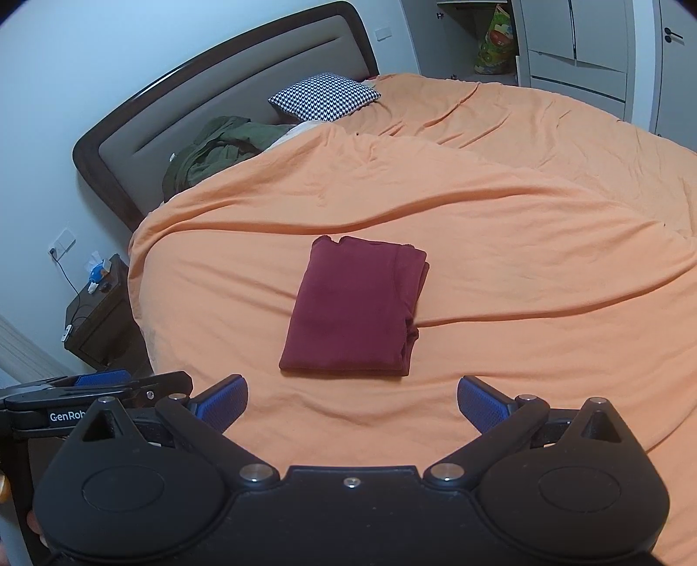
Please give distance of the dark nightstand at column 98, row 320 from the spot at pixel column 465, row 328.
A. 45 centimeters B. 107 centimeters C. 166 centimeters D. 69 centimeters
C.
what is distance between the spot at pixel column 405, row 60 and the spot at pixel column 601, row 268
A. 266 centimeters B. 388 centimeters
A.
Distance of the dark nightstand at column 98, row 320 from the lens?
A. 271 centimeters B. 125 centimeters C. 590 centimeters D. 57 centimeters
B.
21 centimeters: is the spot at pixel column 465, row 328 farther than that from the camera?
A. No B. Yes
B.
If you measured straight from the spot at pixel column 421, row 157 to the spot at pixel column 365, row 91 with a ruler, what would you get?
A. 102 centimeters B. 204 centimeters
A.
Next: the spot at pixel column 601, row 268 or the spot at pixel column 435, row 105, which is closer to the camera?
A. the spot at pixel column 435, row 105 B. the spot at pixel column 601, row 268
B.
